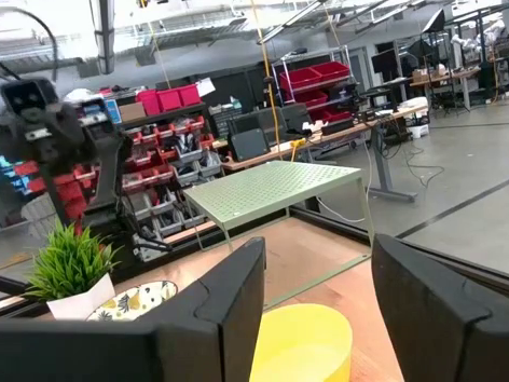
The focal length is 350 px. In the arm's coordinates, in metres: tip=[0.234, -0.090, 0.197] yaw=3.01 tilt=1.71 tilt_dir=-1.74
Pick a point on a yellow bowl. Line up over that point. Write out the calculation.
Yellow bowl: pixel (303, 351)
Spot straight below the gripper: below the image
Offset right in the image ≈ -0.041 m
Offset up in the image ≈ 0.214 m
Image right, in the arm's axes = (cos(yaw), sin(yaw)) = (cos(3.01), sin(3.01)) = (-0.991, 0.131)
Image up, in the arm's axes = (-sin(yaw), cos(yaw)) = (-0.131, -0.991)
Move = offset right · image right + offset up · image up = -0.041 · (-0.991, 0.131) + 0.214 · (-0.131, -0.991) = (0.013, -0.217) m
Goal = tip + move = (0.234, -0.090) + (0.013, -0.217) = (0.247, -0.307) m
Distance to move = √(0.013² + (-0.217)²) = 0.217 m
Already lined up (within 0.02 m)? 0.217 ≥ 0.02, so no
